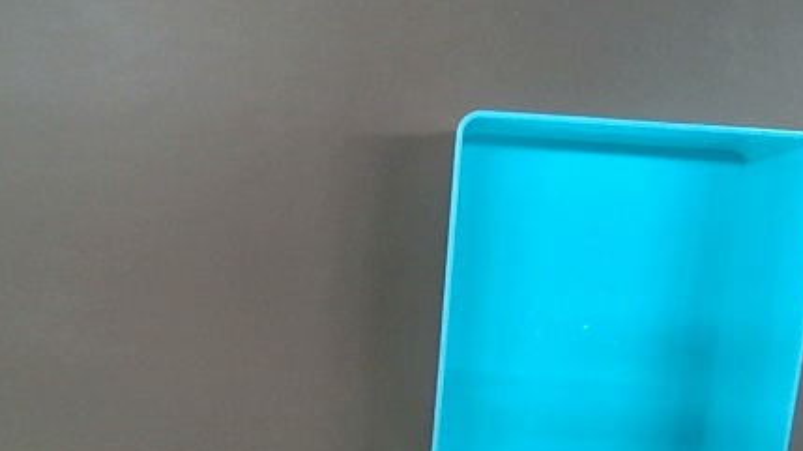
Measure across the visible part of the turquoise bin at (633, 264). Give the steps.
Physical size ≈ 25.3 cm
Edges: (442, 338), (800, 367)
Size in pixels = √((800 − 442)² + (367 − 338)²) = 359 px
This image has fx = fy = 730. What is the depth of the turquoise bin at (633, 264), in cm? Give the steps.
Depth = focal length × physical size ÷ size in pixels = 730 × 25.3 ÷ 359 = 51.4 cm
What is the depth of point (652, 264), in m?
0.57
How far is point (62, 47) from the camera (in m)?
0.55
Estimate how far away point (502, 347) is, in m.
0.58
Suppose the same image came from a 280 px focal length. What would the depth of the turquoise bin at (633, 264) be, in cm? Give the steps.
Depth = focal length × physical size ÷ size in pixels = 280 × 25.3 ÷ 359 = 19.7 cm
